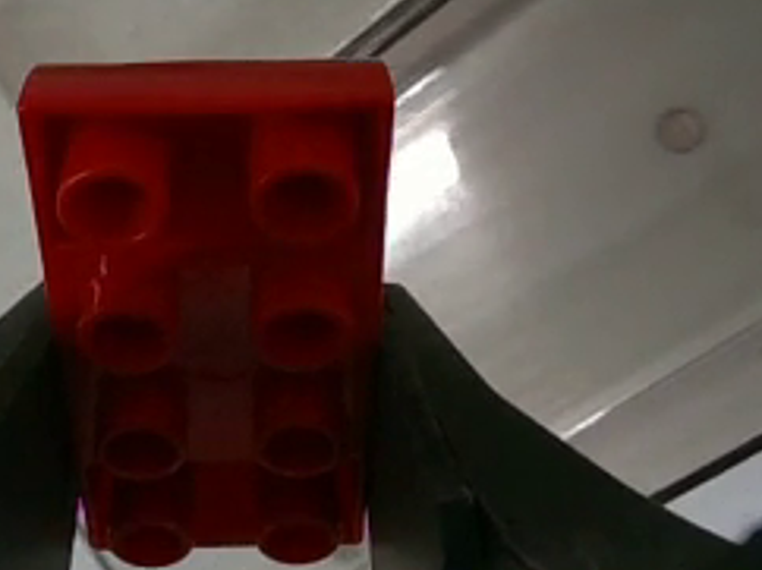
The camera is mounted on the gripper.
(1) Without touching the camera, which way should the red block at [206, 193] be moved sideways so that it's centred horizontally in the frame?
A) left
B) right
Solution: B
(2) Is the width of the red block at [206, 193] under 50mm?
A) Yes
B) No
Solution: A
